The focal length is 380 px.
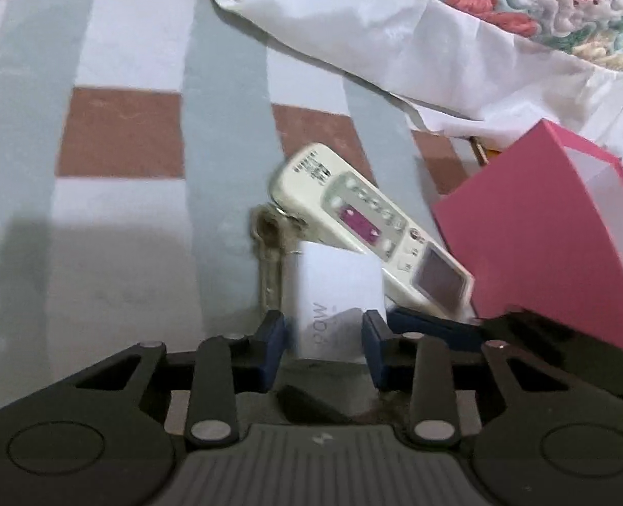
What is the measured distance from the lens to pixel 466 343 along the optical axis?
168mm

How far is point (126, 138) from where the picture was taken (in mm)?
186

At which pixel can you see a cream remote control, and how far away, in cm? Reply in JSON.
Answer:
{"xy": [367, 228], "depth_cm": 21.6}

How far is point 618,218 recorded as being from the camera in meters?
0.351

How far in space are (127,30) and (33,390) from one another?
213mm

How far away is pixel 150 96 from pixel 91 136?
0.048m

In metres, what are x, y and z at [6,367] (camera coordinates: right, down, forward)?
(-0.126, 0.049, 0.115)

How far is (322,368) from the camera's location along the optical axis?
0.177 metres

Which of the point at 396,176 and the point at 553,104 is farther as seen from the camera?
the point at 553,104

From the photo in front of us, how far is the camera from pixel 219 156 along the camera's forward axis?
0.692ft

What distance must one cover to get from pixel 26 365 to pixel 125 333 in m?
0.049

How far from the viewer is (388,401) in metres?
0.191

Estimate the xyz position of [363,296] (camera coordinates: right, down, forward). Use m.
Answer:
(0.024, 0.020, 0.178)

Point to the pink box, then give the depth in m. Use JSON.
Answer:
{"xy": [566, 248], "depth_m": 0.187}

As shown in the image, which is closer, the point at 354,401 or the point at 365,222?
the point at 354,401

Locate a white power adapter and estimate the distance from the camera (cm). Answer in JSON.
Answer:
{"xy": [336, 289], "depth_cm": 17.3}

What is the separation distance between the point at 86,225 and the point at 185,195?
0.180 ft

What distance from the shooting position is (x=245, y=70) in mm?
245

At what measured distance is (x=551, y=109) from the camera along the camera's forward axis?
381 mm

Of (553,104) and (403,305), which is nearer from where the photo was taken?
(403,305)
